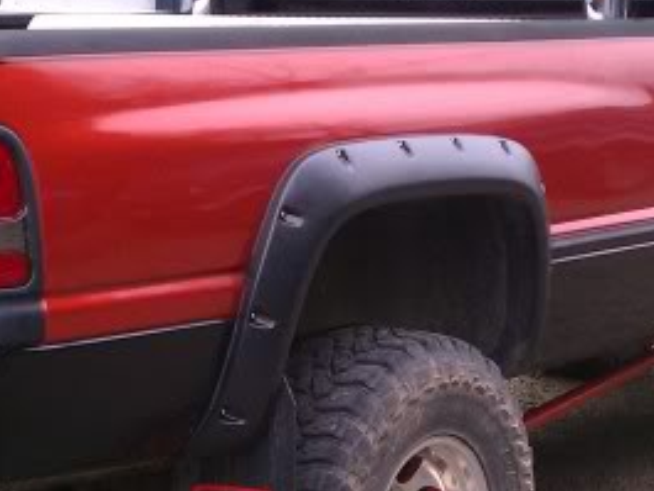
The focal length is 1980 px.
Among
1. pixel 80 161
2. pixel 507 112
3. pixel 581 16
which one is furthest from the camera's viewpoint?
pixel 581 16

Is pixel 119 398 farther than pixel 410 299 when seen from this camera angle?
No

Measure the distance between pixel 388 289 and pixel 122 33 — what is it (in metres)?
1.16

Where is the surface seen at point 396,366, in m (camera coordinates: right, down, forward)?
(0.14, 0.25, 4.08)

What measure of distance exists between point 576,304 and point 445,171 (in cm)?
80

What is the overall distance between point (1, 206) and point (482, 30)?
1.40 metres

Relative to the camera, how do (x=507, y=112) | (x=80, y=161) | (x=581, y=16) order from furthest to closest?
(x=581, y=16) > (x=507, y=112) > (x=80, y=161)

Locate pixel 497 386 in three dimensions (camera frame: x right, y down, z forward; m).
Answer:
(0.37, 0.31, 4.32)

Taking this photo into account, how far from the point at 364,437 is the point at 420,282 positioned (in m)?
0.67

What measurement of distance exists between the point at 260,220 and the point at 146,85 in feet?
1.23

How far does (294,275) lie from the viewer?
378cm

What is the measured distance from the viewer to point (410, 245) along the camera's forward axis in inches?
176

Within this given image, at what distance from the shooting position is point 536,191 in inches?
171

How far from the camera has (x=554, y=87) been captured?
14.9ft

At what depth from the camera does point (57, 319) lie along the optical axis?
3444mm

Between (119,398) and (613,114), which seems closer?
(119,398)

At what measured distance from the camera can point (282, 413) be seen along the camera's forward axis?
390 cm

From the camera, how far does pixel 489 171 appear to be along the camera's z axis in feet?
13.8

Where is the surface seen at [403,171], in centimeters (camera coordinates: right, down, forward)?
(15, -15, 398)

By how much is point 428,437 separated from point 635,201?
99cm

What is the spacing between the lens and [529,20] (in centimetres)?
458

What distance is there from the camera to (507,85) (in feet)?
14.4
